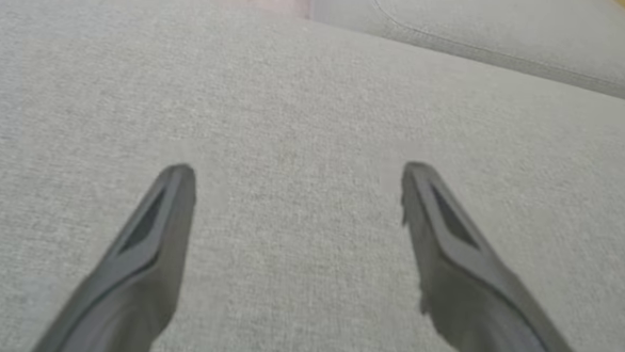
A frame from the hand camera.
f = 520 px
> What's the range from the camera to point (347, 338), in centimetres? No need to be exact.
About 20 cm
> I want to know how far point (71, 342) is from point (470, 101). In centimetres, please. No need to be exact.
About 35 cm
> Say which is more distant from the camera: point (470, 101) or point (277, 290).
Point (470, 101)
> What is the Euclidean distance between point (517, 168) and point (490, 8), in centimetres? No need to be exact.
About 44 cm
